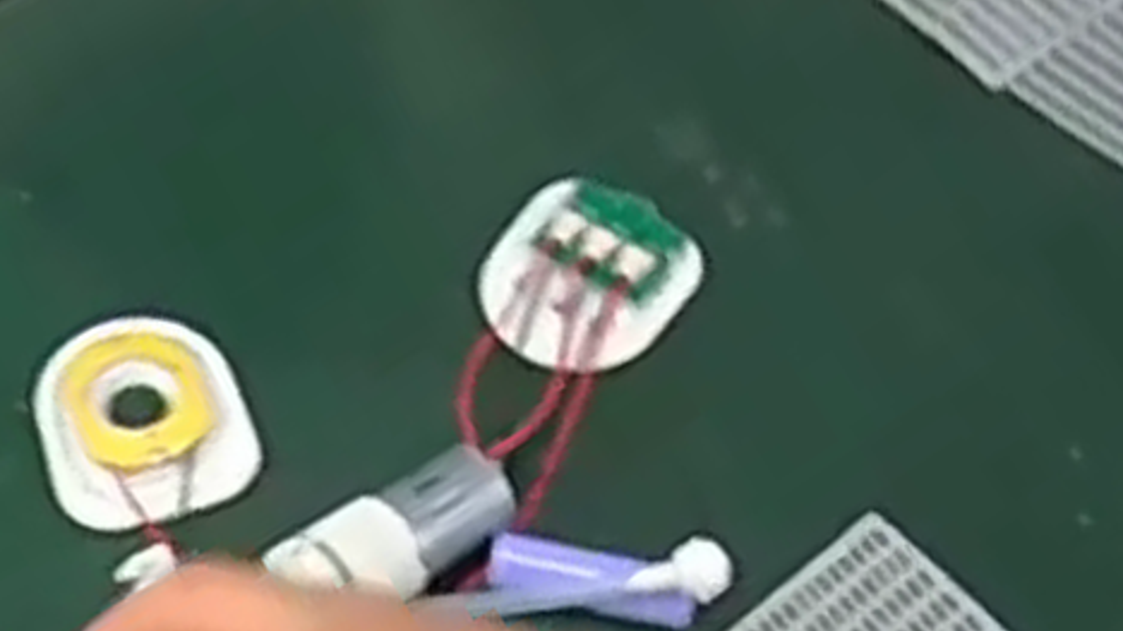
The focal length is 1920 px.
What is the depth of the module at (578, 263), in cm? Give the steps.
Edge pixels: (648, 201), (521, 361)
Real span ≈ 5.4 cm
Span in pixels = √((648 - 521)² + (361 - 201)²) = 204 px
Distance = focal length × real span / span in pixels = 1920 × 5.4 / 204 = 50.8 cm
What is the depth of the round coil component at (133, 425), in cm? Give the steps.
Edge pixels: (33, 425), (255, 425)
Real span ≈ 5.6 cm
Span in pixels = 255 - 33 = 222 px
Distance = focal length × real span / span in pixels = 1920 × 5.6 / 222 = 48.4 cm
